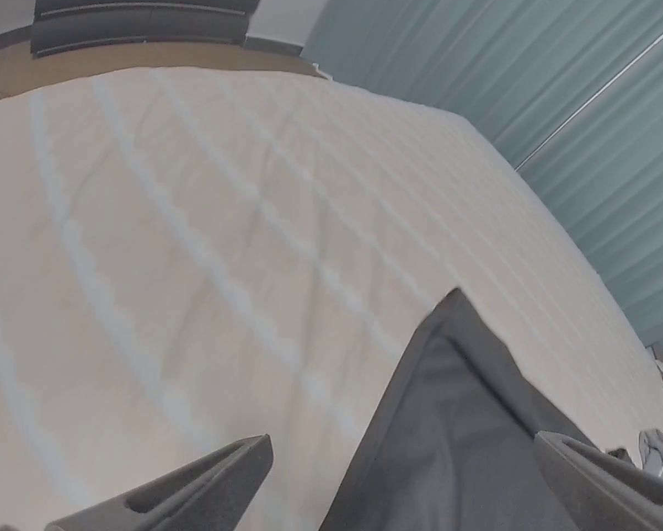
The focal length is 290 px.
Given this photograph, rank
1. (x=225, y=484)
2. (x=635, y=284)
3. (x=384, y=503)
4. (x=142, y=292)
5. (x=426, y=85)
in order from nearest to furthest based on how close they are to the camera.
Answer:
1. (x=225, y=484)
2. (x=384, y=503)
3. (x=142, y=292)
4. (x=635, y=284)
5. (x=426, y=85)

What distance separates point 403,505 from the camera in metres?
0.151

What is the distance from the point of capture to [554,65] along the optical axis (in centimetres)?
94.5

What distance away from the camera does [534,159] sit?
1.152 m

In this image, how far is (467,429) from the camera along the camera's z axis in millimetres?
201

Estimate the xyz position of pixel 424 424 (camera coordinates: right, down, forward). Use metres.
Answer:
(0.066, 0.120, 0.187)

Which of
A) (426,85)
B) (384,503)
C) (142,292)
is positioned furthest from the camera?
(426,85)

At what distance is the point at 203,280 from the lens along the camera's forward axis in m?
0.204

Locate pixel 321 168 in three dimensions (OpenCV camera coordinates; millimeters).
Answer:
(-14, -118, 349)

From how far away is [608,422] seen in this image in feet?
1.010

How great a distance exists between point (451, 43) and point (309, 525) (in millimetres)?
1854

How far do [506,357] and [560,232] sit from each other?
94.6 centimetres

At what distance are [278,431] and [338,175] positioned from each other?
29.1 centimetres

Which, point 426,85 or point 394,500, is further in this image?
point 426,85

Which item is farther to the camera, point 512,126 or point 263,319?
point 512,126

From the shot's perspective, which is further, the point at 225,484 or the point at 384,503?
the point at 384,503

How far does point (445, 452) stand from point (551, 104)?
156.7 centimetres

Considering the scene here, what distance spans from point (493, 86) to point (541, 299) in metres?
1.303

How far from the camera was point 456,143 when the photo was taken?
755 mm

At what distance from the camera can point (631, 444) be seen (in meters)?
0.300

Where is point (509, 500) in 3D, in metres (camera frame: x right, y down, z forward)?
(0.147, 0.210, 0.168)

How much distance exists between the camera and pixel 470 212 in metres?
0.479

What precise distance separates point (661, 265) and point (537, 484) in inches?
61.92
